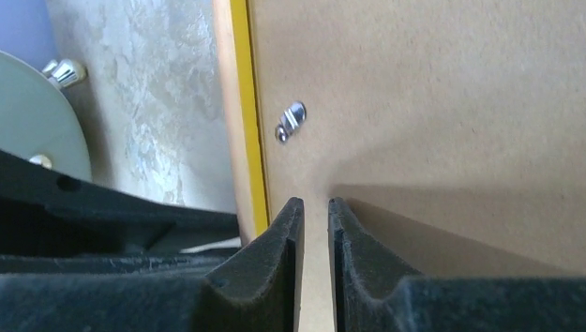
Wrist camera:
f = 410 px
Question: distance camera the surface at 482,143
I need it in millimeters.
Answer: 104 mm

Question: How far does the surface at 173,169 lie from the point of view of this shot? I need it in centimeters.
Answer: 29.8 cm

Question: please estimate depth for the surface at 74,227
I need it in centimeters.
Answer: 17.8 cm

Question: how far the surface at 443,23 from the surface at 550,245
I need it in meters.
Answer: 0.063 m

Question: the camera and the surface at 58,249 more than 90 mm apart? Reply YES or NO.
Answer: YES

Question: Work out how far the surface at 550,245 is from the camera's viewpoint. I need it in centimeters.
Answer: 9.6 cm

